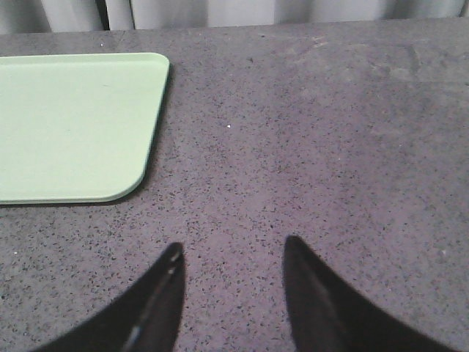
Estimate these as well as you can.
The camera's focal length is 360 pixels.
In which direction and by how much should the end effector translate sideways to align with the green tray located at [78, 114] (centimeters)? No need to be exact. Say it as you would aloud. nineteen centimetres left
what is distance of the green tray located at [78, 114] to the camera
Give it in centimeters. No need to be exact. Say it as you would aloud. forty-three centimetres
